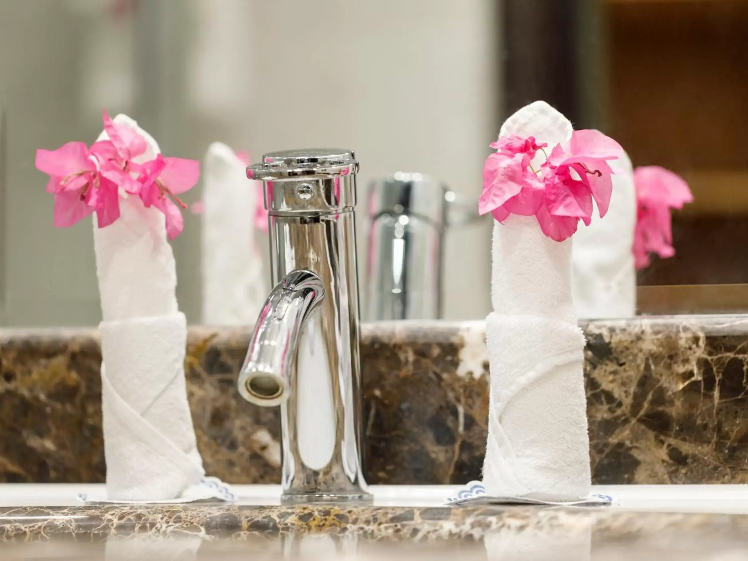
measured depth of the pink bougainvillea flower at pixel <112, 176>	68.7 cm.
measured depth of the faucet spout	61.3 cm.
measured depth of the faucet handle	67.1 cm.
measured depth of the white folded towel at pixel <534, 350>	64.7 cm.
measured depth of pixel <413, 263>	83.5 cm.
measured depth of the chrome faucet at pixel <311, 325>	68.3 cm.
camera-to-pixel <685, 419> distance	72.4 cm.
3D dist the faucet handle at pixel <307, 181> to the chrome faucet at pixel <311, 325>	6.8 cm.
